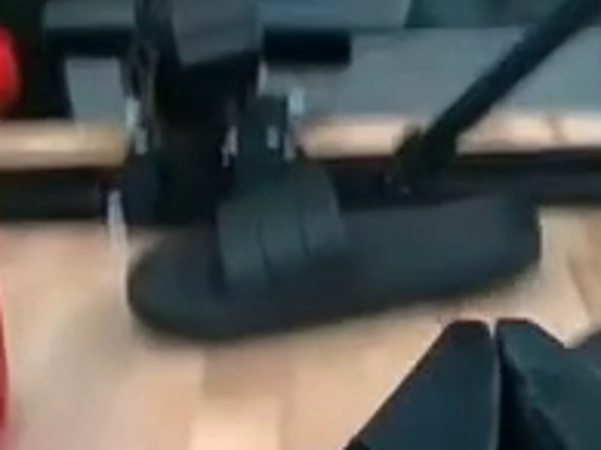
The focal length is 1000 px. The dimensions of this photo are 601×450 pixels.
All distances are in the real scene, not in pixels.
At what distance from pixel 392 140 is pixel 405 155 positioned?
9.6cm

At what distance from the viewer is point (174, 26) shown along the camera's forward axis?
65.8 centimetres

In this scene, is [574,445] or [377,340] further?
[377,340]

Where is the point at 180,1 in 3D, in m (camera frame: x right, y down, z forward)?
(-0.077, -0.146, 0.658)

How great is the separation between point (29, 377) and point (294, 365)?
0.503ft

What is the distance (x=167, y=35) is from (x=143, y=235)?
15.4cm

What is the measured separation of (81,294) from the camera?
26.66 inches

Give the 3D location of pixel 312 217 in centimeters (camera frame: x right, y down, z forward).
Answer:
(0.9, -0.5, 61.7)

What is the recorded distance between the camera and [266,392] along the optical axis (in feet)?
1.892

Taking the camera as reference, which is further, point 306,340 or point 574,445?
point 306,340

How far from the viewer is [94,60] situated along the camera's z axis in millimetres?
1024

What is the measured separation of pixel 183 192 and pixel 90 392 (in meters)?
0.191

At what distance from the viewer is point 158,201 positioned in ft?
2.406

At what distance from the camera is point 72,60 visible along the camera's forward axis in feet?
3.377

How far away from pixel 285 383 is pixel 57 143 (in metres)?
0.390

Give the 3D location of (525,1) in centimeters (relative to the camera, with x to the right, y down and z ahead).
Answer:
(79.1, -78.4, 342.2)

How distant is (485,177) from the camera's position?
771 millimetres

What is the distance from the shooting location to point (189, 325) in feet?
1.971

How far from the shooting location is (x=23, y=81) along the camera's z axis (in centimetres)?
105.2

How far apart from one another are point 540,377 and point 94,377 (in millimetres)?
533
